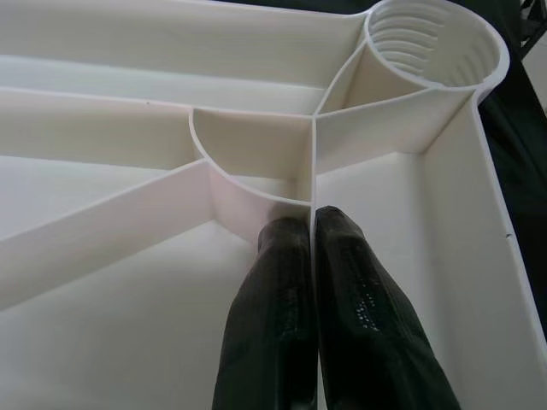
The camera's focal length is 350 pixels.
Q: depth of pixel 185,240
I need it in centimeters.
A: 12.0 centimeters
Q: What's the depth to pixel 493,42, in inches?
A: 4.8 inches
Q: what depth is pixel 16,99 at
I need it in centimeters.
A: 11.3 centimeters
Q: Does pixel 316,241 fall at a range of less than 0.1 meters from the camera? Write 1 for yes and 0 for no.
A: 1
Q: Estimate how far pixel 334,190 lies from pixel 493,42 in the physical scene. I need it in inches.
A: 3.1 inches
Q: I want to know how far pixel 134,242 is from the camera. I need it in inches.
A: 4.4 inches
